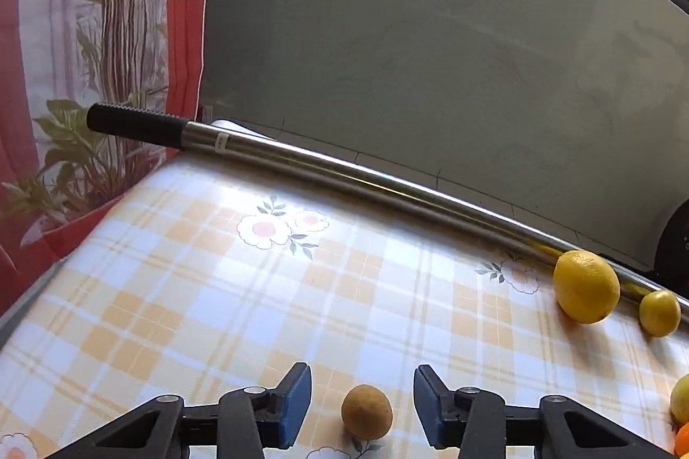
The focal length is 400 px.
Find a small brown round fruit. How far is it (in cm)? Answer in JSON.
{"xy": [366, 411], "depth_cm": 18.5}
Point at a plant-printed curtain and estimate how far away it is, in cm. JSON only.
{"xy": [77, 81], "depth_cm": 42.5}
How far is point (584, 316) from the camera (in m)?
0.283
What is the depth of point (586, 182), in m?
1.242
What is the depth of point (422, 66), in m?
1.117
